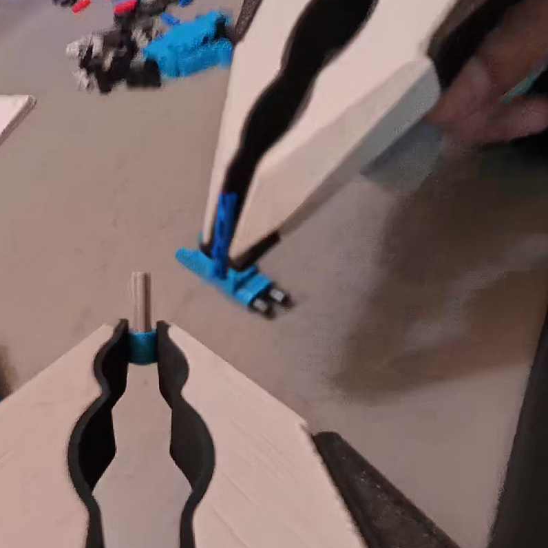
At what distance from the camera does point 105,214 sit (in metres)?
0.282

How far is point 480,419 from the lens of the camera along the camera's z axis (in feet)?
0.646

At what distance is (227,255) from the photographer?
0.160 m

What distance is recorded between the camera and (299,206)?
0.155m

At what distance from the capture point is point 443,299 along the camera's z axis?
23.3 cm

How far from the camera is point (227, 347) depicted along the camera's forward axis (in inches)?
8.71

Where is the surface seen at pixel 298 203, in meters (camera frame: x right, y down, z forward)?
(0.005, -0.017, 0.155)

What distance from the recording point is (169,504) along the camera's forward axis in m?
0.175

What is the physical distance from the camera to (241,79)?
175 mm

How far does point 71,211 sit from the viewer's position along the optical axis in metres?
0.286

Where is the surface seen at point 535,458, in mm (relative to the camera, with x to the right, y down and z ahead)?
(74, 56, 175)
